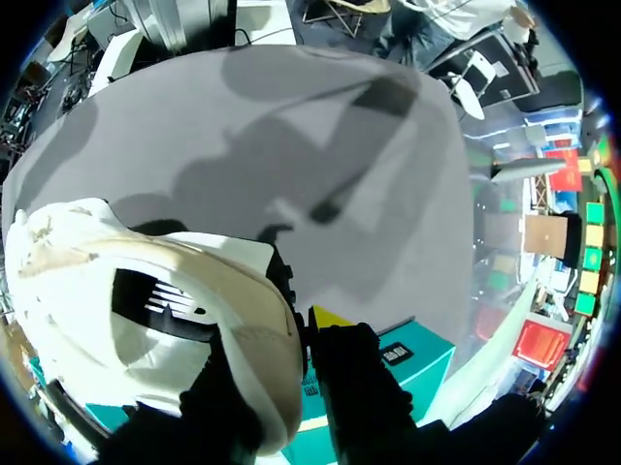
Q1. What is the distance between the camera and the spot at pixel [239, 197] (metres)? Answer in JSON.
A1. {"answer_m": 0.290}

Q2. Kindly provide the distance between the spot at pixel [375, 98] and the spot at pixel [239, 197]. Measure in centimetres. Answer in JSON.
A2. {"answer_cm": 32.8}

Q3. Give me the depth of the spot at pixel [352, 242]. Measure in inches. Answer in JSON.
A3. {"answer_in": 13.5}

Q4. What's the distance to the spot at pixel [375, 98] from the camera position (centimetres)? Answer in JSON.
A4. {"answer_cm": 33.4}

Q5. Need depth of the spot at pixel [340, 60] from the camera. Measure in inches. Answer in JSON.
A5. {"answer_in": 12.1}

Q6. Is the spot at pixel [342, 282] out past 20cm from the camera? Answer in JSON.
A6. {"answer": true}

